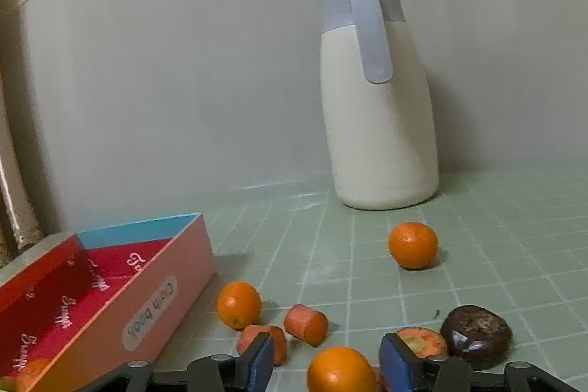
Input: How wide must the gripper open to fit around the smaller fruit at pixel (239, 299)?
Output: approximately 30mm
Input: Need the closer of the white thermos jug and the smaller fruit at pixel (239, 299) to the camera.
Output: the smaller fruit
Input: Could you estimate how far the large orange at pixel (340, 374) is from the camera?
Output: approximately 160mm
